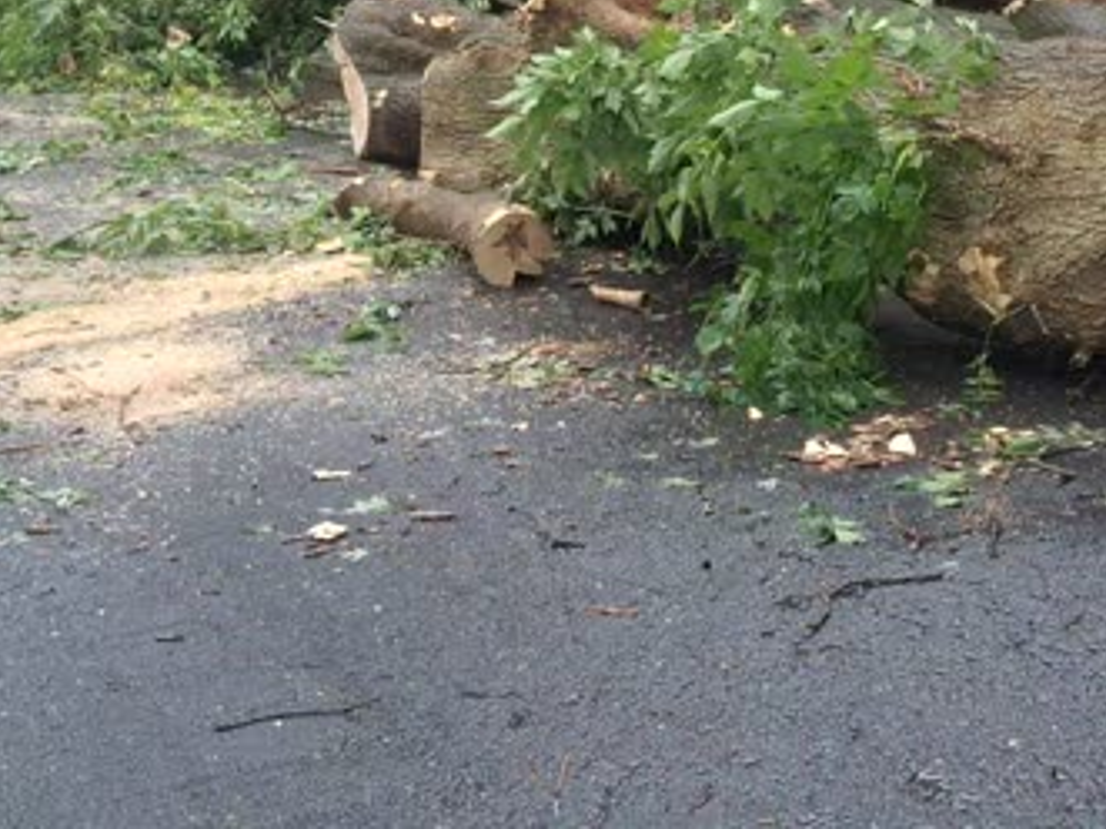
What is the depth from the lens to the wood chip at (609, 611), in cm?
382.9
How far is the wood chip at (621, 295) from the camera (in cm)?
600.8
